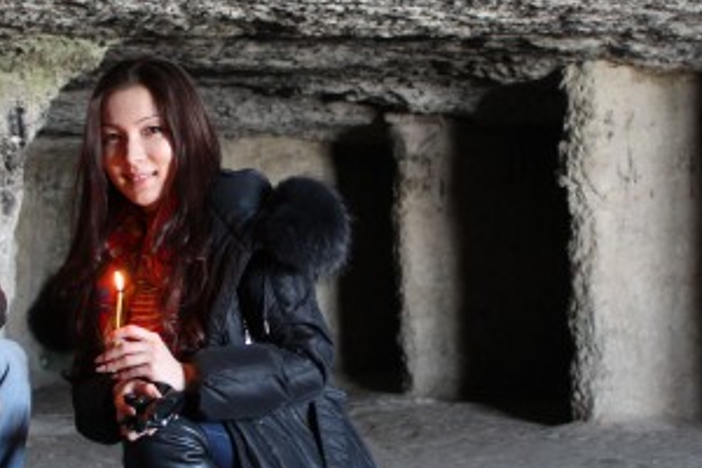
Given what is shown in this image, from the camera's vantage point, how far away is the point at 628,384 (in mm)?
5835

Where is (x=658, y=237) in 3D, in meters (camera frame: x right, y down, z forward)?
(1.35, 0.02, 5.93)

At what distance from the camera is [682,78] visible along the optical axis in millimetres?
5922

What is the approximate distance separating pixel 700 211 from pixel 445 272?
5.08 feet

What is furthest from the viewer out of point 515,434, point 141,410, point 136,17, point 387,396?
point 387,396

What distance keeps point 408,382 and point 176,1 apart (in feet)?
10.2

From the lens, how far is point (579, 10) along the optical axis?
4818 millimetres

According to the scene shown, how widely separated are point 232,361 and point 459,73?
155 inches

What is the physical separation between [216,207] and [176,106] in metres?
0.19

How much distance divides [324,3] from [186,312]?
2438 mm

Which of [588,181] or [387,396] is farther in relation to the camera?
[387,396]

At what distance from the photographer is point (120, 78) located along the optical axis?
7.88 feet

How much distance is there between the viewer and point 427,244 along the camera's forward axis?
23.3ft

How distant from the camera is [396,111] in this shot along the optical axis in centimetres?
689

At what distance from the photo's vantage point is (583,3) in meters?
4.71

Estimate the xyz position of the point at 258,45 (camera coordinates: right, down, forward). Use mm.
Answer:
(-369, -751, 5385)

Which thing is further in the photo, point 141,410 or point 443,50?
point 443,50

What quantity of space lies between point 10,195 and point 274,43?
159 cm

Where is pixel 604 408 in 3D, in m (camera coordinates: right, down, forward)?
(1.09, 0.75, 5.80)

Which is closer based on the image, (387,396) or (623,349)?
(623,349)

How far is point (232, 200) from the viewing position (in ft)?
7.86

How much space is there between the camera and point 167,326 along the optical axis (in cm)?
237

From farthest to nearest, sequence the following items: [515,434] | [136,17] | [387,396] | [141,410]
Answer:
[387,396] > [515,434] > [136,17] > [141,410]
